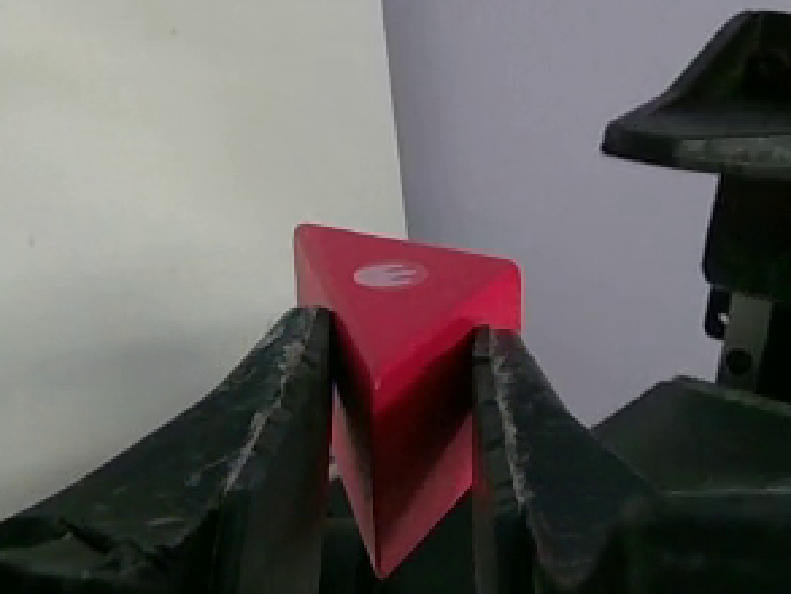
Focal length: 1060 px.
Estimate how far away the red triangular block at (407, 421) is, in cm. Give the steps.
True size: about 4.3 cm
Opposite edges: (407, 244), (407, 552)
Apparent size = 552 - 244 = 308 px
Depth = focal length * true size / apparent size = 1060 * 4.3 / 308 = 14.8 cm
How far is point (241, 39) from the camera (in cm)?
63.3
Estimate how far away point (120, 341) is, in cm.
50.0
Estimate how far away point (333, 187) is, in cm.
72.1
